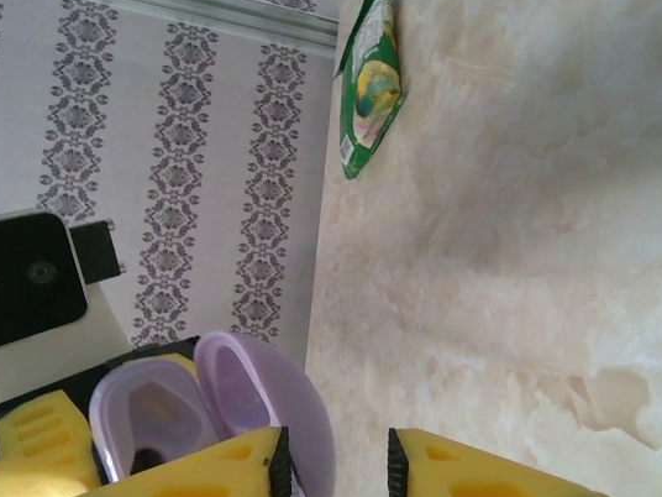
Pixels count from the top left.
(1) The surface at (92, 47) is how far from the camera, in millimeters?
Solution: 674 mm
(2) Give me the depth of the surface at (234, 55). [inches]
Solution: 28.6 in
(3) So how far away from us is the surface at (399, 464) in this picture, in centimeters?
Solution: 8.0 cm
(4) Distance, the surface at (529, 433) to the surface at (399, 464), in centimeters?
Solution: 17.7 cm
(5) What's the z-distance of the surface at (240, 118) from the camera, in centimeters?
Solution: 72.5 cm
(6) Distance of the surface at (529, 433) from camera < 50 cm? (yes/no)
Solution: yes
